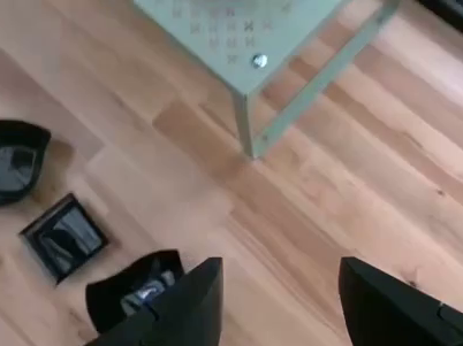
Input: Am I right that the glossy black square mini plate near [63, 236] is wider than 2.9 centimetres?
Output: yes
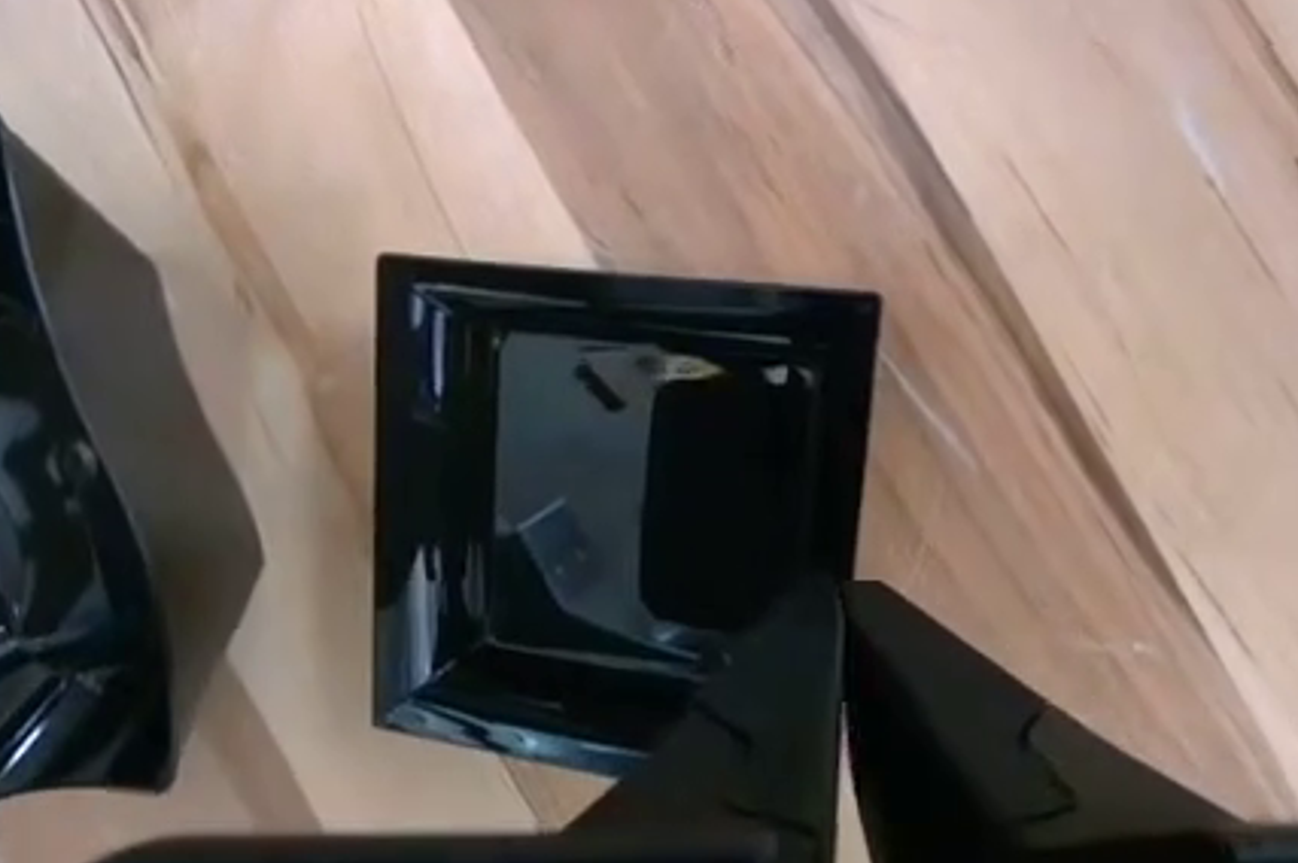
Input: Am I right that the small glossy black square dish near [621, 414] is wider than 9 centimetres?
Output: no
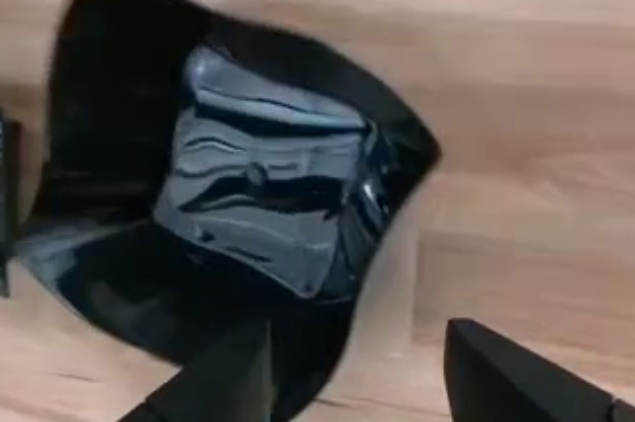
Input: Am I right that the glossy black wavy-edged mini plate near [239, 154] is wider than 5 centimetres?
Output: yes
